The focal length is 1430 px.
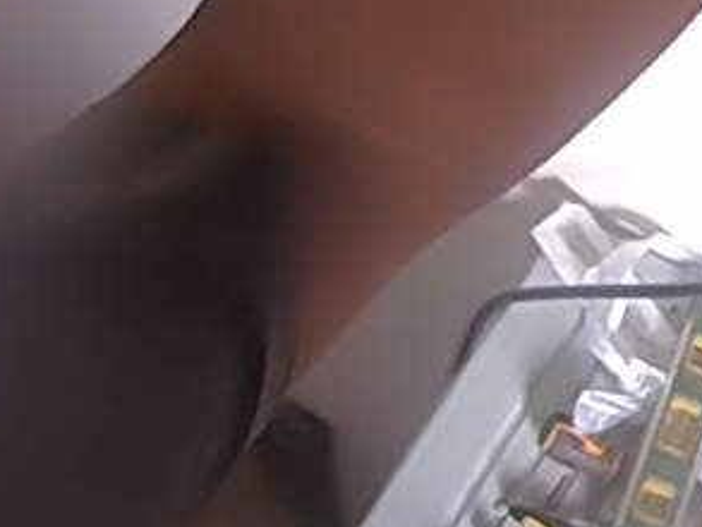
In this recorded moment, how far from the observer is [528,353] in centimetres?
96.5

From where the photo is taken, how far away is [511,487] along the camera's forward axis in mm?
929

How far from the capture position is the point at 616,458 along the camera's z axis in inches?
35.92

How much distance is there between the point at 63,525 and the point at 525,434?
0.310 m

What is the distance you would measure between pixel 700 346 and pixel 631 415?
0.074 metres

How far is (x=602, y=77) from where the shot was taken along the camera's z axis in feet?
1.248

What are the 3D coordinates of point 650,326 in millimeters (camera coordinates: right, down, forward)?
(204, 43, 960)

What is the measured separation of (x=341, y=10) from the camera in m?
0.355

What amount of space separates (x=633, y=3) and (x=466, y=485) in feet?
1.992

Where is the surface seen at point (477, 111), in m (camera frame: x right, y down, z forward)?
(0.033, -0.040, 0.371)

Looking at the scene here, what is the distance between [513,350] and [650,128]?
18.2 centimetres

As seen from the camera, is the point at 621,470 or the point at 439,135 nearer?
the point at 439,135

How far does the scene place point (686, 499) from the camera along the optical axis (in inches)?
35.14

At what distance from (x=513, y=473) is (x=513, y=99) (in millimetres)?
592

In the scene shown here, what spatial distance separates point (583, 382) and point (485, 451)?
0.268 feet

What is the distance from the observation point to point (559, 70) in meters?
0.372

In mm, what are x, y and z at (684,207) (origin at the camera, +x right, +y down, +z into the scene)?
(235, -40, 995)

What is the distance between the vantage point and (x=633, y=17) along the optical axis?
1.202 feet

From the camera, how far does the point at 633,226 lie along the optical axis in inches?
40.04
